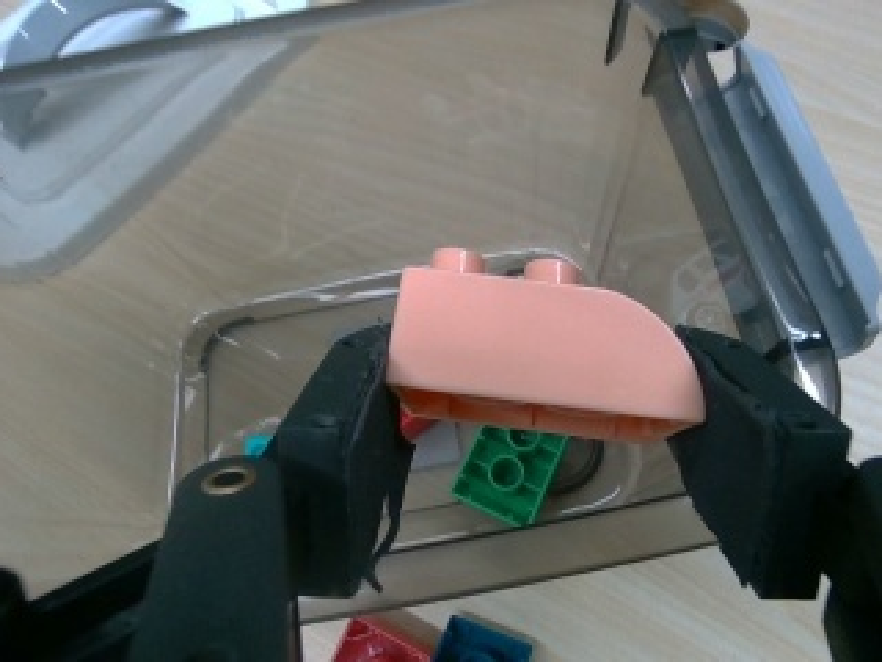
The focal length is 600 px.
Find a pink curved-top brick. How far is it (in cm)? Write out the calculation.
Pixel: (536, 351)
Opposite edges: (395, 327), (690, 362)
Size in the image = sqrt((690 - 395)^2 + (362 - 327)^2) = 297 px
Actual size ≈ 4.7 cm
Depth = focal length * actual size / size in the image = 600 * 4.7 / 297 = 9.5 cm
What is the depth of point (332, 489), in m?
0.071
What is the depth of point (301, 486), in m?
0.071
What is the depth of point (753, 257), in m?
0.138
